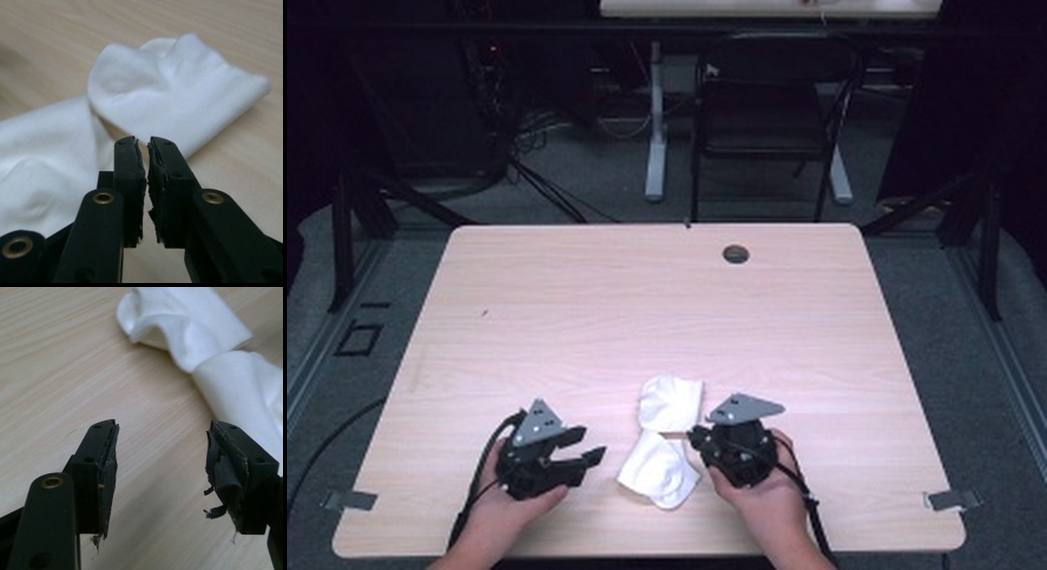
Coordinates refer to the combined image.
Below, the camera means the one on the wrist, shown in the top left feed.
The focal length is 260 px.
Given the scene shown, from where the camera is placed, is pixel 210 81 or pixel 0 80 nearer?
pixel 210 81

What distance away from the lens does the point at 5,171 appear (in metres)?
0.139

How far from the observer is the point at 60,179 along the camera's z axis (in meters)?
0.134

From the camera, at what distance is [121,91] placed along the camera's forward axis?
0.169 m

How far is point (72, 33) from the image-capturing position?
0.739ft

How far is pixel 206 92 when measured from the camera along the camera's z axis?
16.2cm

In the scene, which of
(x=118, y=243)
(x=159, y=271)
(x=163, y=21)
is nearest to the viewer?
(x=118, y=243)

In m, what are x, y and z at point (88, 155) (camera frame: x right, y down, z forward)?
(-0.029, 0.007, 0.140)

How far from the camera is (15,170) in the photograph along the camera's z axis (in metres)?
0.137

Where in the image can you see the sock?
[106, 146]

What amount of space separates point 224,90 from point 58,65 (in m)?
0.130

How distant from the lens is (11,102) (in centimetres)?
18.6

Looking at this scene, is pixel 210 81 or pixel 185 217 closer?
pixel 185 217

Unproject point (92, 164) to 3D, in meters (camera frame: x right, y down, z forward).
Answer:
(-0.026, 0.012, 0.136)

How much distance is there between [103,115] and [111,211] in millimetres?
113

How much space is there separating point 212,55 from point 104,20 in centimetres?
11.5

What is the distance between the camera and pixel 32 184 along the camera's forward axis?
132 millimetres

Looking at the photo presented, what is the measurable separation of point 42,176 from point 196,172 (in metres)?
0.088
